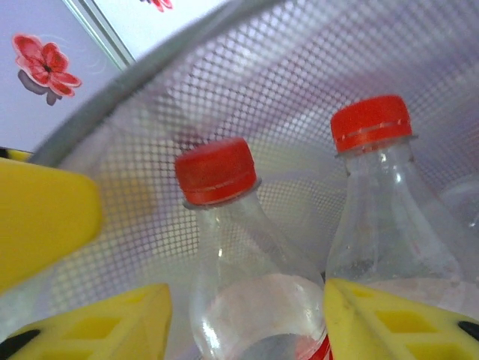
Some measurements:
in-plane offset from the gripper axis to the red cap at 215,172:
1.1 centimetres to the left; 3.2 centimetres up
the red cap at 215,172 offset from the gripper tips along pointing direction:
2.4 centimetres
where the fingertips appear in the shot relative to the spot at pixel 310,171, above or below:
below
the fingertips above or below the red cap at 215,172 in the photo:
below
